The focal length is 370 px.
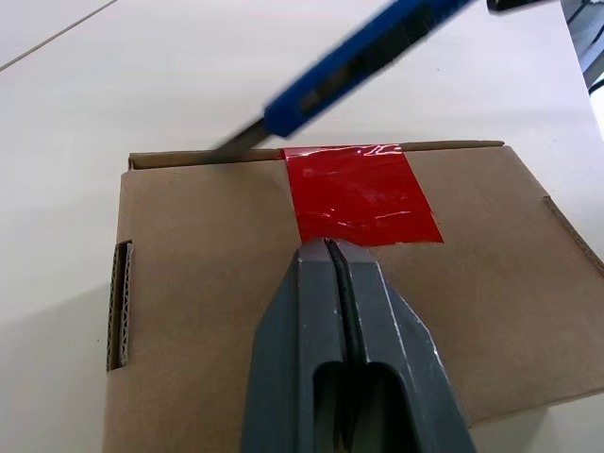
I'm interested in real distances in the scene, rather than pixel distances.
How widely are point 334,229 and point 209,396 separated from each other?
0.059 meters

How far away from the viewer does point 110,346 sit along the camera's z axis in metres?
0.086

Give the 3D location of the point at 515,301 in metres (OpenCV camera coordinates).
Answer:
(0.064, 0.022, 0.109)

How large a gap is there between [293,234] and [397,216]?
0.121 ft

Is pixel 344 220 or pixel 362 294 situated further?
pixel 344 220

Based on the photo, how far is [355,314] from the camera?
6.4 centimetres

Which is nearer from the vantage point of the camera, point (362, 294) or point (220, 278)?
point (362, 294)

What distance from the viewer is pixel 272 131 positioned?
0.127m

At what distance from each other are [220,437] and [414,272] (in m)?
0.068

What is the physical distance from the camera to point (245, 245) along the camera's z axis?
0.107 meters

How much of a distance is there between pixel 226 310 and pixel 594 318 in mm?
107

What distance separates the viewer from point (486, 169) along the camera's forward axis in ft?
0.470

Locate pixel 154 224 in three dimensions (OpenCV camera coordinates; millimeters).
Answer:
(-43, -1, 108)

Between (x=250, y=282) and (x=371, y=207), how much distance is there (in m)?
0.049

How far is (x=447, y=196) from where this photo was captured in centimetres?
13.2

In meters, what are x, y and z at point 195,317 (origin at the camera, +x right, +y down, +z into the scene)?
(-0.026, 0.022, 0.092)

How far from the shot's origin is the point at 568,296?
0.112 meters

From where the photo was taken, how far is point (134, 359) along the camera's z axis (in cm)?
8.4

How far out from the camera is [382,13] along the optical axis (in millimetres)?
108

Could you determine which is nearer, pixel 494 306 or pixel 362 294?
pixel 362 294

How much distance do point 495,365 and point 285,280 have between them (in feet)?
0.205
